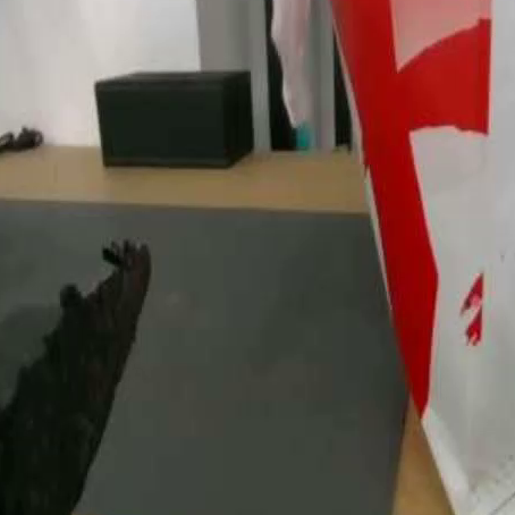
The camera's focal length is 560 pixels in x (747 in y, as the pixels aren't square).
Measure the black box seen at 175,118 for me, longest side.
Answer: approx. 22.2 cm
